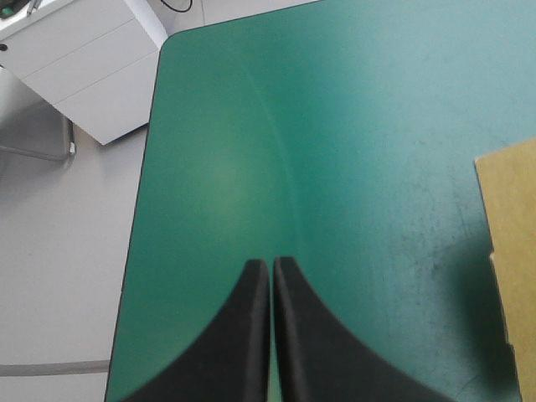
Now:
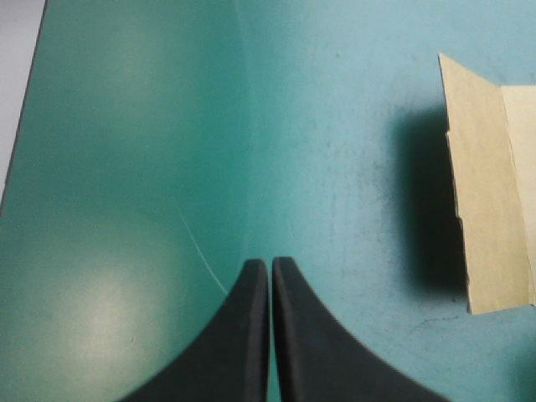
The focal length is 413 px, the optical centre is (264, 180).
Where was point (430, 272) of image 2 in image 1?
[472, 328]
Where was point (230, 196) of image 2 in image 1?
hidden
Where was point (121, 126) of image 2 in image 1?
[198, 235]
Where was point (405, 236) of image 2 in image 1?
[442, 297]
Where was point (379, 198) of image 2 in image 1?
[412, 265]
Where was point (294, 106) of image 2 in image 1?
[327, 198]
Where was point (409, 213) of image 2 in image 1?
[441, 275]
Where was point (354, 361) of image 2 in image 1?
on the gripper
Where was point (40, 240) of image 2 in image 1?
[145, 332]
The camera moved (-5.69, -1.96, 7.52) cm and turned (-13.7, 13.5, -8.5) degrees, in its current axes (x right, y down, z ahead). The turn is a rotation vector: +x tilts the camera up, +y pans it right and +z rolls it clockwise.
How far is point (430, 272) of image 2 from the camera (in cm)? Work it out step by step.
In image 1: (472, 328)
Lens distortion: small
Corrected for the turn = (472, 328) rotated by (13.7, -13.5, 8.5) degrees = (339, 235)
Shift in x = 339 - 430 = -91 px
Pixels from centre = 339 - 264 = 75 px
Depth = (focal length · move right - pixels from centre · move ahead) / shift = (413 · (-5.69) - 75 · 7.52) / (-91) = (-2349.97 - 564) / (-91) = -2913.97 / (-91) = 32.0 cm
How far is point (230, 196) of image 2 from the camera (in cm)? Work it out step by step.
In image 1: hidden, so can't triangulate
Depth ≈ 33.2 cm
